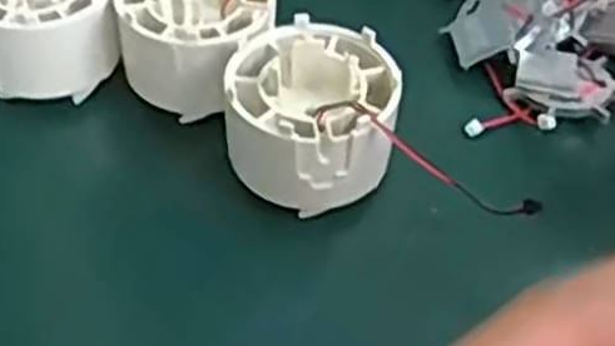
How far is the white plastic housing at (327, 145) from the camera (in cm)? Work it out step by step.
Opposite edges: (305, 14), (305, 219)
True size ≈ 6.3 cm
Apparent size = 219 − 14 = 205 px
Focal length ≈ 970 px
Depth = focal length × true size ÷ apparent size = 970 × 6.3 ÷ 205 = 29.8 cm
